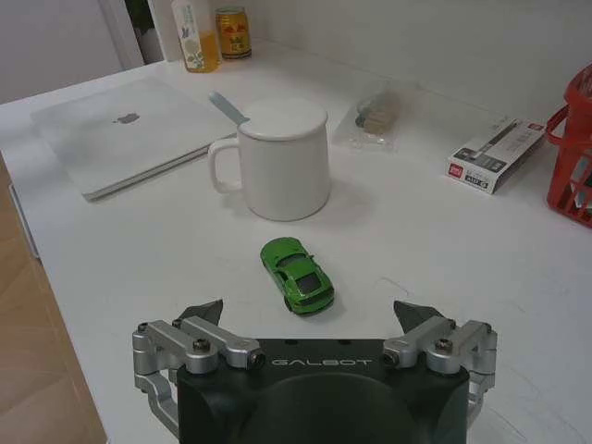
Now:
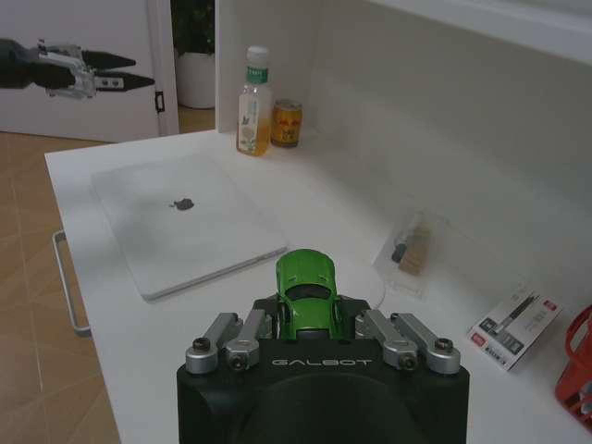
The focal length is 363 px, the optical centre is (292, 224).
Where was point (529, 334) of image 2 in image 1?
[512, 153]
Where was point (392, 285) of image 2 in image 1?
[357, 144]
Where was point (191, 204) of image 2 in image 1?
[136, 117]
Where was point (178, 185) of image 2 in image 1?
[122, 104]
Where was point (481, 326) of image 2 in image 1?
[456, 155]
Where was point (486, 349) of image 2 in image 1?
[465, 178]
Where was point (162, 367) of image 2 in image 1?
[106, 251]
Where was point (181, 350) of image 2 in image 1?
[126, 234]
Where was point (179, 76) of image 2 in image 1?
[148, 55]
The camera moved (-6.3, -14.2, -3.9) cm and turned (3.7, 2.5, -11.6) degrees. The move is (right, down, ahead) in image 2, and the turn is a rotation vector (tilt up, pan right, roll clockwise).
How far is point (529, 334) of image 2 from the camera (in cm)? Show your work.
Match in image 1: (512, 153)
Lens distortion: small
Corrected for the turn = (512, 153) rotated by (-3.7, -2.5, 11.6) degrees = (497, 221)
Disparity in y = 221 - 334 = -113 px
Pixels from centre = 221 - 224 = -3 px
Depth = (focal length * move down - pixels from centre * move ahead) / disparity = (363 * (-14.2) - (-3) * (-3.9)) / (-113) = (-5154.6 - 11.7) / (-113) = -5166.3 / (-113) = 45.7 cm
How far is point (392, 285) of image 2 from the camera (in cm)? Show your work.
Match in image 1: (357, 144)
Lens distortion: small
Corrected for the turn = (357, 144) rotated by (-3.7, -2.5, 11.6) degrees = (352, 181)
Disparity in y = 181 - 285 = -104 px
Pixels from centre = 181 - 224 = -43 px
Depth = (focal length * move down - pixels from centre * move ahead) / disparity = (363 * (-14.2) - (-43) * (-3.9)) / (-104) = (-5154.6 - 167.7) / (-104) = -5322.3 / (-104) = 51.2 cm
